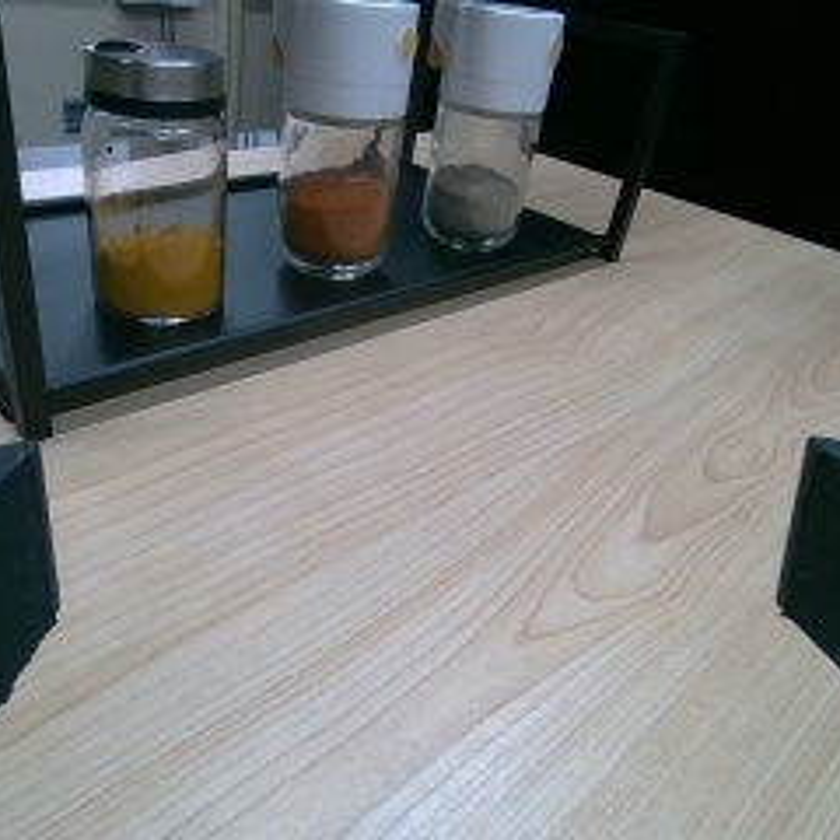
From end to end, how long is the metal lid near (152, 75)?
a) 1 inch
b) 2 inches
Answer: b
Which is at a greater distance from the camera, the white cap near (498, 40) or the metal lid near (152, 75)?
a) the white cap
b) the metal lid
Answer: a
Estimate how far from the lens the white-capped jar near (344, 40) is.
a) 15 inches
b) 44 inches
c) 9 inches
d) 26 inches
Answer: a
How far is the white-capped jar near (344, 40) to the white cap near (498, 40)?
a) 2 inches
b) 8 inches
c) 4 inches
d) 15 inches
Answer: c
